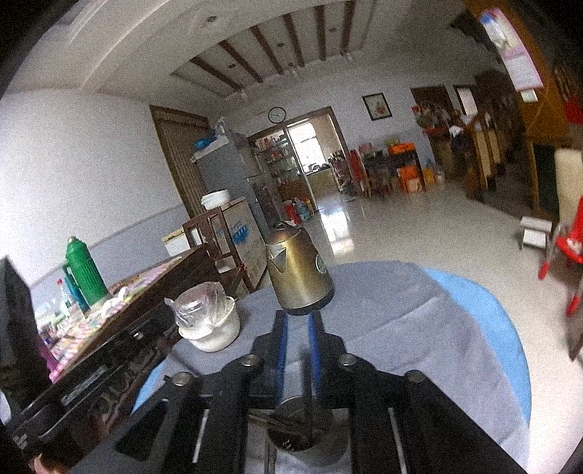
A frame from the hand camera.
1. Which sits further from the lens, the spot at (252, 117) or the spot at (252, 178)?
spot at (252, 117)
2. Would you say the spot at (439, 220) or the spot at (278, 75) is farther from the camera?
spot at (278, 75)
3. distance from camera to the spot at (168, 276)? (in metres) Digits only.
0.71
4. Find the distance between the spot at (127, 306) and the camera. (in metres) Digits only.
0.52
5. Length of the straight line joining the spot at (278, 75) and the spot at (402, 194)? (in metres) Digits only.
3.02
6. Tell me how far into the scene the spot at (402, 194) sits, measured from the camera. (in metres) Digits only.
3.47
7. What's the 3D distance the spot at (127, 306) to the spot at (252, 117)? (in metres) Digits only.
4.53
